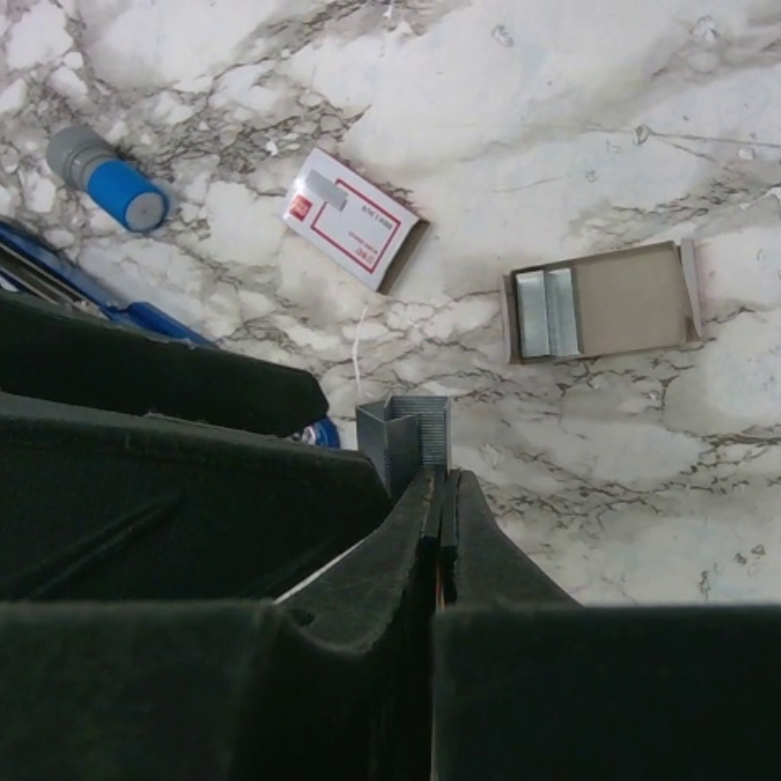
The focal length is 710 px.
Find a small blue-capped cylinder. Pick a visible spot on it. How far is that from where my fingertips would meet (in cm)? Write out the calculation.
Where the fingertips would meet: at (452, 485), depth ≈ 14.9 cm
Small blue-capped cylinder: at (83, 158), depth ≈ 36.7 cm
Ahead = object depth - fingertip depth = 36.7 - 14.9 = 21.8 cm
Right of the fingertips ≈ -20.1 cm
Down from the fingertips ≈ -14.3 cm
Total distance = sqrt(ahead^2 + right^2 + down^2) = sqrt(21.8^2 + (-20.1)^2 + (-14.3)^2) = 32.9 cm
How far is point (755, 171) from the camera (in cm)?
26.5
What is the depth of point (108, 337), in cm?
15.9
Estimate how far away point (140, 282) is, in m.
0.388
